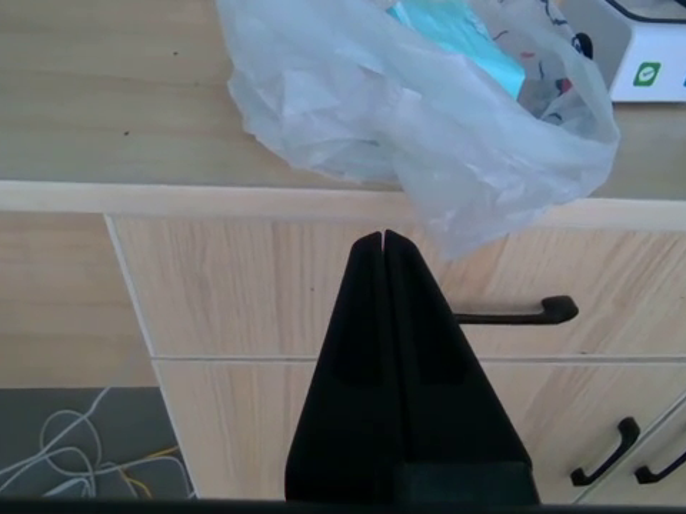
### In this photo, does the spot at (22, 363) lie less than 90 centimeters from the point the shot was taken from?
no

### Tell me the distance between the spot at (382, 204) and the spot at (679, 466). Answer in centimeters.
approx. 48.2 centimeters

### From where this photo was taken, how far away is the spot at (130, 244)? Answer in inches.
approx. 11.2 inches

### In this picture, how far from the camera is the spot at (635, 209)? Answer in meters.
approx. 0.275 meters

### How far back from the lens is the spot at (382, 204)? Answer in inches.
approx. 10.6 inches

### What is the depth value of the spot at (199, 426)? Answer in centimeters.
approx. 43.3 centimeters

